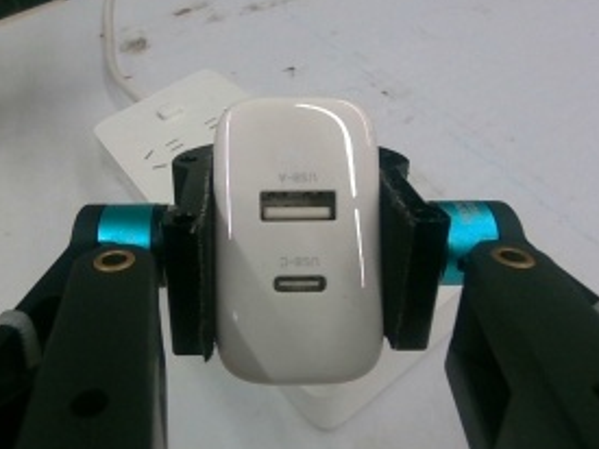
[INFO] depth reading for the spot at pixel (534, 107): 28 centimetres
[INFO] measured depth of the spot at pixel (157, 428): 5 centimetres
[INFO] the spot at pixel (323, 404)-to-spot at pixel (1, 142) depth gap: 16 centimetres
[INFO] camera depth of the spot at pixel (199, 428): 18 centimetres
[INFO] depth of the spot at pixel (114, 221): 9 centimetres
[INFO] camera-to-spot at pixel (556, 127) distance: 27 centimetres
